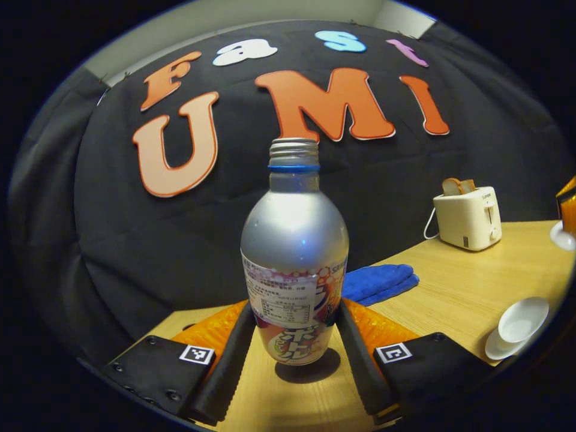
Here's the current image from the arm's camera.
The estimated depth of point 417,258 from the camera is 39.2 cm.
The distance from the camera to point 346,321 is 9.8 cm.
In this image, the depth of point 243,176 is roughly 40.5 cm.
